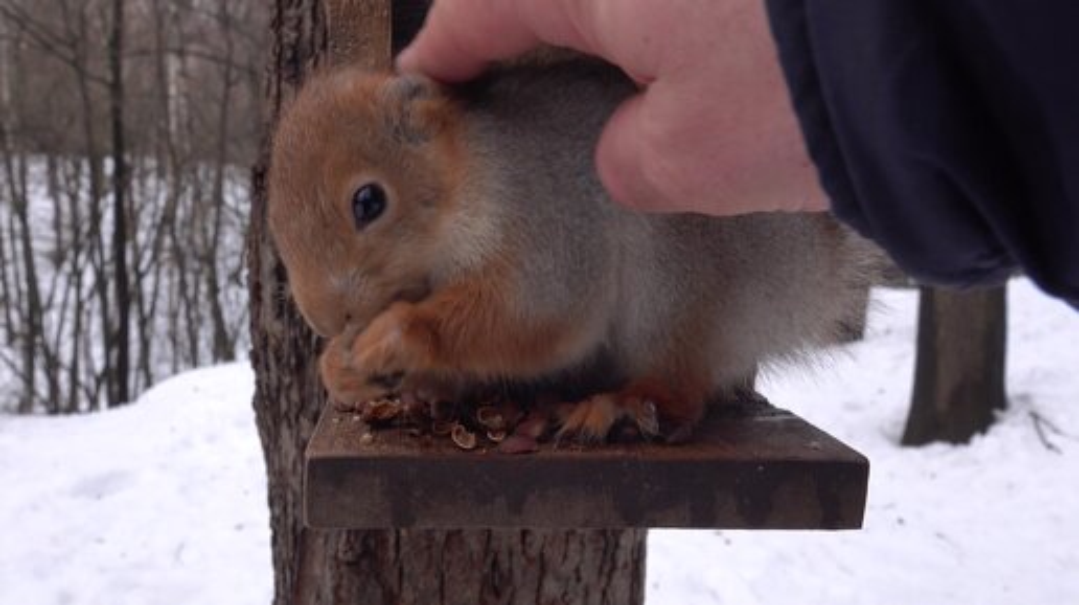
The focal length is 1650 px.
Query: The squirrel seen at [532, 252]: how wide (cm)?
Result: roughly 10.8 cm
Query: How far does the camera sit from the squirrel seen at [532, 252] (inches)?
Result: roughly 20.6 in
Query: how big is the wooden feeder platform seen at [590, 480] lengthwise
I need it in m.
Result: roughly 0.169 m
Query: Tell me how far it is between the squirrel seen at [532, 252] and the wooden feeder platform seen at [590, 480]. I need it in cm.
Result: roughly 7.7 cm
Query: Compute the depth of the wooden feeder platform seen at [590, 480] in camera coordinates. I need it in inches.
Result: roughly 19.5 in
